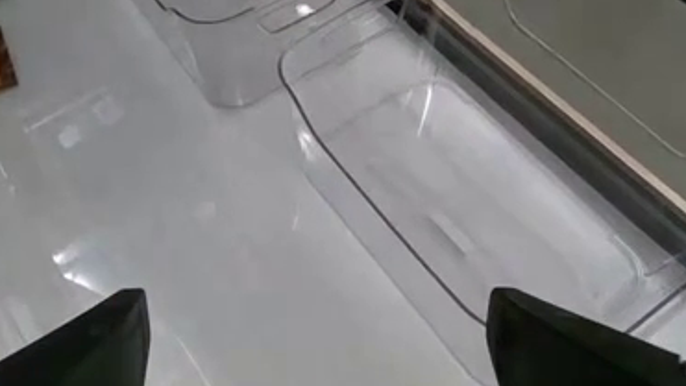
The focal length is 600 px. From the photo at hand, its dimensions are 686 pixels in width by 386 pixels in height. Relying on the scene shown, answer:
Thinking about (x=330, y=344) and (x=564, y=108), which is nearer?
(x=330, y=344)

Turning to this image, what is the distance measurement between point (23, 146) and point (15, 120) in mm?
29

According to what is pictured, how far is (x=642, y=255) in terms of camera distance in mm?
442

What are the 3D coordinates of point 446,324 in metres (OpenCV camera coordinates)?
(0.067, 0.087, 0.408)

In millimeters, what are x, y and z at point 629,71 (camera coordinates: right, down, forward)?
(749, -321, 1699)

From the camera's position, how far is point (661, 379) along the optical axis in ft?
0.244

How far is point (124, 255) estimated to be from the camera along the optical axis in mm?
420

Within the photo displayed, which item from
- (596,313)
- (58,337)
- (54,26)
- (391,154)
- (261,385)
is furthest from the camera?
(54,26)

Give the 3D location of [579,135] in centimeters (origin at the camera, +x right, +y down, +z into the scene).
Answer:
(17.5, -4.2, 47.6)

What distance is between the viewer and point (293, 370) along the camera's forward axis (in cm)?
38.7

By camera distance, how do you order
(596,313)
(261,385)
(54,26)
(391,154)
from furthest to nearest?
(54,26) → (391,154) → (596,313) → (261,385)

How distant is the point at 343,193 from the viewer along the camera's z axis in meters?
0.455

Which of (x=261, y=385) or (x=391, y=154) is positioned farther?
(x=391, y=154)

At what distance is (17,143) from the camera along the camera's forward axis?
465 mm

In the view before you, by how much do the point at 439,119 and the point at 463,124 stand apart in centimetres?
1.9

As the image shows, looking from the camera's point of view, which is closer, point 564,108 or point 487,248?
point 487,248

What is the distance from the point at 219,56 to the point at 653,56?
155.1 centimetres

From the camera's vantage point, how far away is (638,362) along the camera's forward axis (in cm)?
7.9

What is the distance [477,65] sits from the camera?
0.508 m

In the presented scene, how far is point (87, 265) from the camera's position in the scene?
1.362ft

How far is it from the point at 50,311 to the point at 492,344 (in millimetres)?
373

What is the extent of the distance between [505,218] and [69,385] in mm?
409

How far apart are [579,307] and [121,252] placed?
1.047 feet
